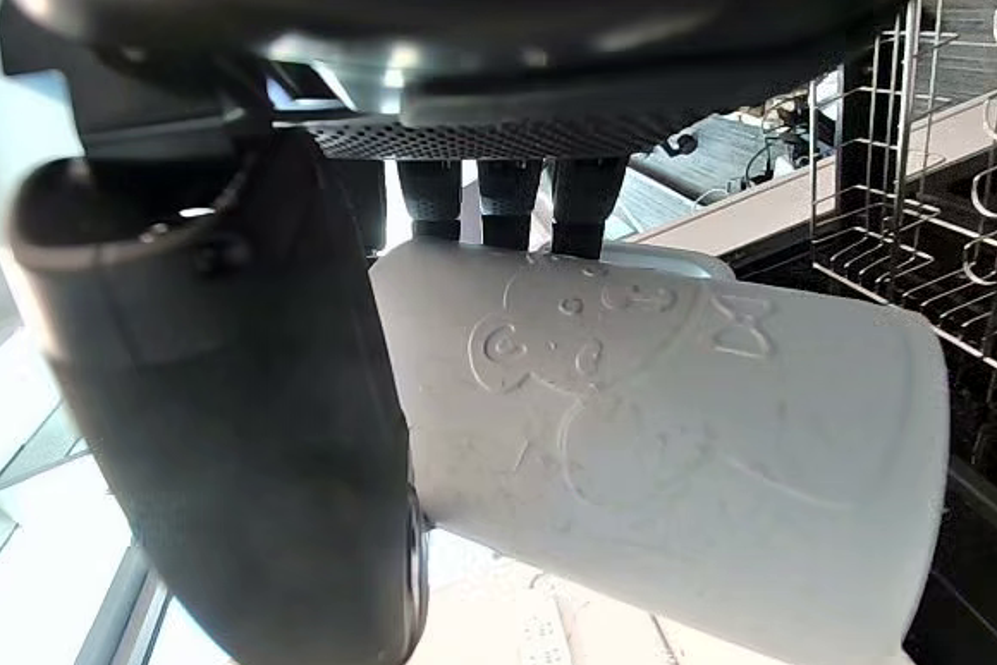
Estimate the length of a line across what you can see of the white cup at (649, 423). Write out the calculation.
Physical span ≈ 5.4 cm
Edge pixels: (608, 595), (686, 274)
Span in pixels = sqrt((686 - 608)^2 + (595 - 274)^2) = 330 px
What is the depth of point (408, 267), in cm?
11.6
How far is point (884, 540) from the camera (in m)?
0.065
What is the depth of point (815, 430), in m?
0.071
